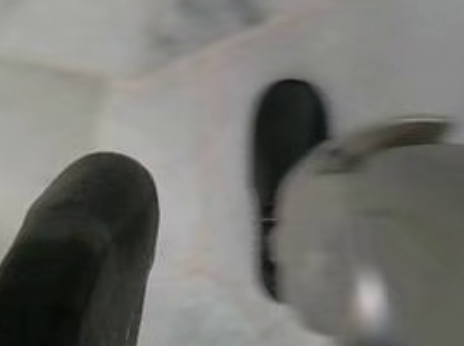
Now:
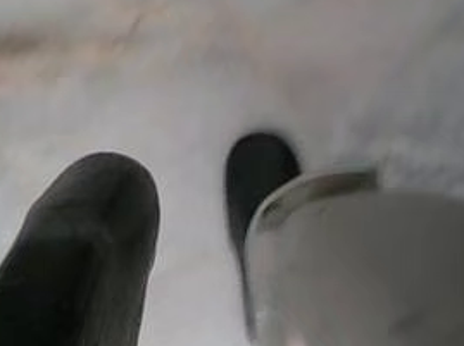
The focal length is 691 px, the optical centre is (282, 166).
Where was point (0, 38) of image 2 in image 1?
out of view
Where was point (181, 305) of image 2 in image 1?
out of view
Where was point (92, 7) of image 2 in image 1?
out of view
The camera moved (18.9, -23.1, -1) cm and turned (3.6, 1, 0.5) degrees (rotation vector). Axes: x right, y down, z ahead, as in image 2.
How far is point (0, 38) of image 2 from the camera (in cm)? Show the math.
In image 1: out of view, so can't triangulate
Estimated depth ≈ 58.5 cm
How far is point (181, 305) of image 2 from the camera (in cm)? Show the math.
In image 1: out of view, so can't triangulate
Estimated depth ≈ 60.5 cm
